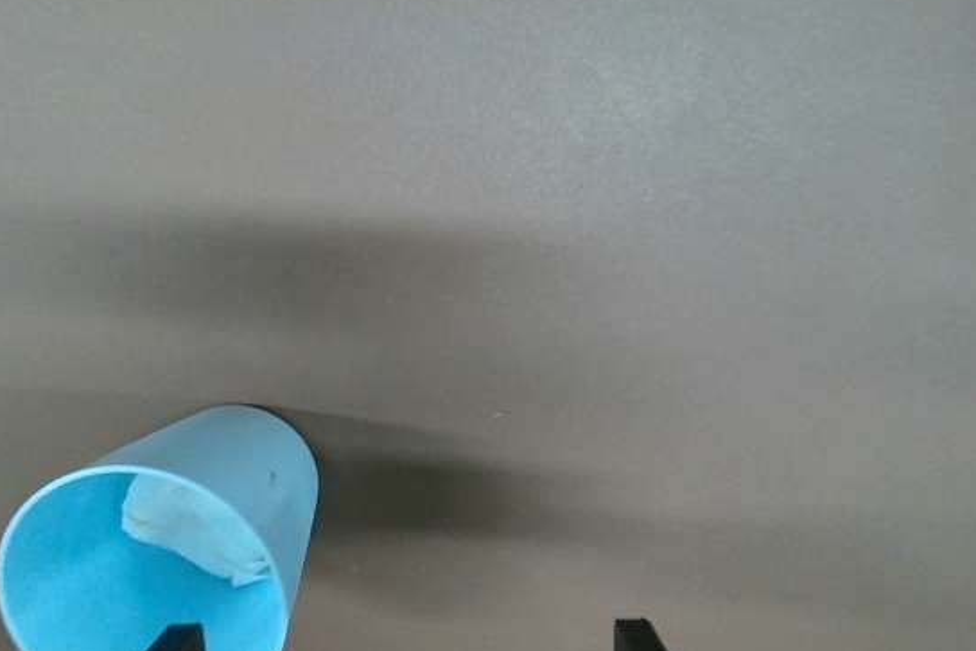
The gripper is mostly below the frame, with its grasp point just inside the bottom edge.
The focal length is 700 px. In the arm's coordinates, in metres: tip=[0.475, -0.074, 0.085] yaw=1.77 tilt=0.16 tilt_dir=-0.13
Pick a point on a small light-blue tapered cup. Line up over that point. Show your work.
Small light-blue tapered cup: pixel (85, 590)
Going straight down, the gripper lands at: (438, 477)
Gap right in the picture ≈ -0.107 m
Gap up in the picture ≈ -0.017 m
Picture right, in the arm's axes = (cos(yaw), sin(yaw)) = (cos(1.77), sin(1.77)) = (-0.198, 0.980)
Picture up, in the arm's axes = (-sin(yaw), cos(yaw)) = (-0.980, -0.198)
Move = gap right × picture right + gap up × picture up = -0.107 × (-0.198, 0.980) + (-0.017) × (-0.980, -0.198) = (0.038, -0.101) m
New position = tip + move = (0.475, -0.074) + (0.038, -0.101) = (0.513, -0.175) m
Length of the move = √(0.038² + (-0.101)²) = 0.108 m
Lined up already (within 0.02 m)? 0.108 ≥ 0.02, so no
